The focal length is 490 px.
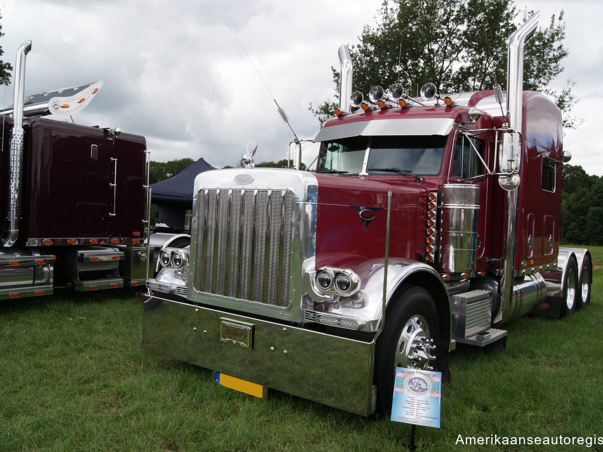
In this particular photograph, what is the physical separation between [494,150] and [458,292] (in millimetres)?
1652

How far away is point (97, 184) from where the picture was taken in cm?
781

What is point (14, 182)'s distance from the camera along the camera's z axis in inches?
268

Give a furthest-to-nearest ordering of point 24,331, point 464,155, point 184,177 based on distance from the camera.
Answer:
point 184,177
point 24,331
point 464,155

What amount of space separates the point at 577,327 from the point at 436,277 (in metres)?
4.04

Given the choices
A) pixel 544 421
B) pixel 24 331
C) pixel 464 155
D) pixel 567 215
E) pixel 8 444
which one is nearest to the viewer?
pixel 8 444

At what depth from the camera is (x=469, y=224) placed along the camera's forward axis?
185 inches

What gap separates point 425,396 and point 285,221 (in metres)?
1.53

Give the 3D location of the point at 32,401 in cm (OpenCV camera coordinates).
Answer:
(-210, 137, 383)

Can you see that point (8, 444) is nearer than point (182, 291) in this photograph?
Yes

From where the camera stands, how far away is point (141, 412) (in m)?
3.67

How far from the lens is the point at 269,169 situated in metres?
3.80

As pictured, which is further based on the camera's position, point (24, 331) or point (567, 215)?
point (567, 215)

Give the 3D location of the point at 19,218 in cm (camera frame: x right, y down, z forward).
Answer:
(-400, -11, 694)

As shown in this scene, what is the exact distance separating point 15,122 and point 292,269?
537 centimetres

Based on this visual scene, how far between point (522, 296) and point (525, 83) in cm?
1421

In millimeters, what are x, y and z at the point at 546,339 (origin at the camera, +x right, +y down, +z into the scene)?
(3053, 1414, 6066)

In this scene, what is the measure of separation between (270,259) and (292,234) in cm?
29

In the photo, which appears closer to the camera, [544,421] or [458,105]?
[544,421]

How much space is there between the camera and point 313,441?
333cm

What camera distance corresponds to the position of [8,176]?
6.98 metres

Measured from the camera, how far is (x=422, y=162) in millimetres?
4851

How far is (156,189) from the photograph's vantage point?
1297 centimetres
